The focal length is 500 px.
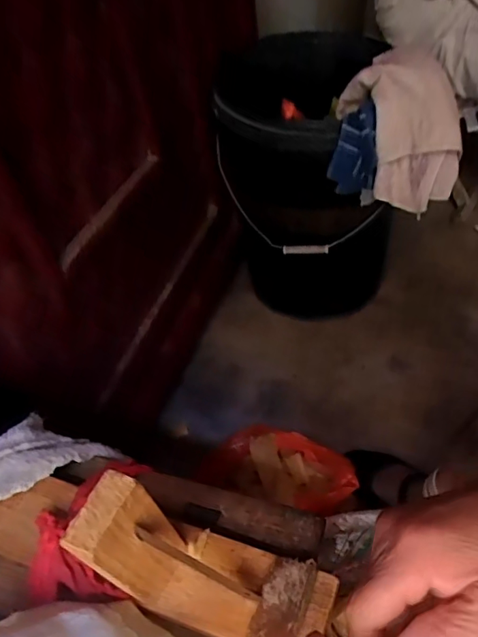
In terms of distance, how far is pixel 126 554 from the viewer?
0.260 meters

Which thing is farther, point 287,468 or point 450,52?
point 450,52

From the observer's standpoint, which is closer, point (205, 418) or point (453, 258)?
point (205, 418)

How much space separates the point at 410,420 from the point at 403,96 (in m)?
0.462

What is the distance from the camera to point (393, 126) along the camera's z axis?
680mm

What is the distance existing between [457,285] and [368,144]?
440 millimetres

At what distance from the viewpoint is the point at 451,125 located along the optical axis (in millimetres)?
734

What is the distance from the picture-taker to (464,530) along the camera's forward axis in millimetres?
192

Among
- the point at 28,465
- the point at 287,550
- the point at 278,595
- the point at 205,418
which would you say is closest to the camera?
the point at 278,595

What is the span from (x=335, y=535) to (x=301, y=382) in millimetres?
330

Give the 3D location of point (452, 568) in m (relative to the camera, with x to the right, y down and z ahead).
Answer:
(0.089, 0.104, 0.182)

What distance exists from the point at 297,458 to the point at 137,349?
0.994 ft

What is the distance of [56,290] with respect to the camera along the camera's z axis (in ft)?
2.088

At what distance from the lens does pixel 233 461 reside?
2.326ft

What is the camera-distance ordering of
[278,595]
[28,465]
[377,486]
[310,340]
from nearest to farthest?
[278,595], [28,465], [377,486], [310,340]

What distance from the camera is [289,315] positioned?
1.010m

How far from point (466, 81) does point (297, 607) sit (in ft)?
3.138

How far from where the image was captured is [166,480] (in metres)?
0.386

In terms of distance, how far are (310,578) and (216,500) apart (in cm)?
10.3

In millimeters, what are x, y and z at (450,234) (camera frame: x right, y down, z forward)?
(476, -182, 1100)

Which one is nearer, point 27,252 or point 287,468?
point 27,252

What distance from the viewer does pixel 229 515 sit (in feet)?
1.182

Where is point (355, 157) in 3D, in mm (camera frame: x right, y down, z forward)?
(164, -213, 714)
